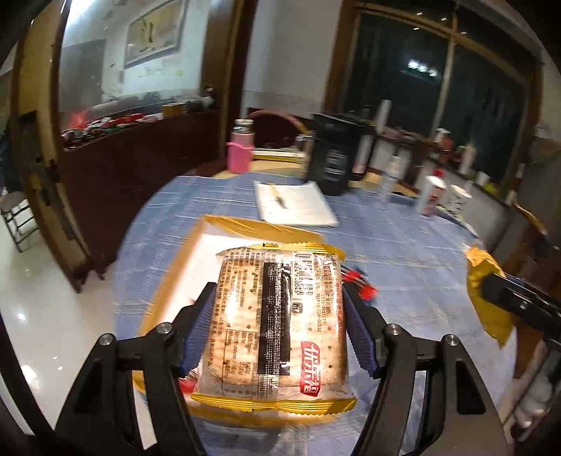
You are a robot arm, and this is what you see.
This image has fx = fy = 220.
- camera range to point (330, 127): 0.5 metres
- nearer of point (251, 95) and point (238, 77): point (238, 77)
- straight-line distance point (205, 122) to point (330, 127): 1.2 metres
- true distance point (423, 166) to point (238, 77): 1.7 metres
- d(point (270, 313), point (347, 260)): 0.3 metres
